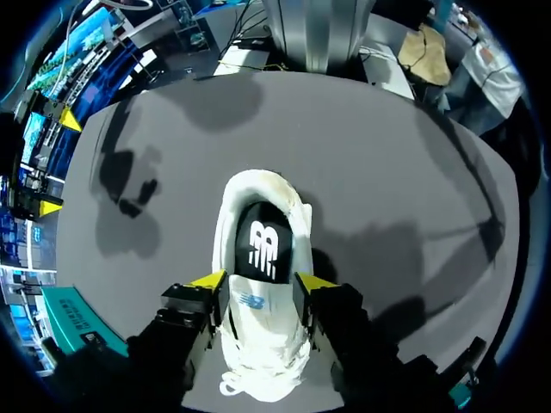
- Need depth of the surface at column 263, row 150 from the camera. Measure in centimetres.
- It's about 24.9 centimetres away.
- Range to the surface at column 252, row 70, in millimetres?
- Around 563 millimetres.
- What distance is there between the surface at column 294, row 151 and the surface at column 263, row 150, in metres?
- ~0.043 metres
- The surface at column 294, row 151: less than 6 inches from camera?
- no
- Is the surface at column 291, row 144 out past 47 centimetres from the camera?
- no
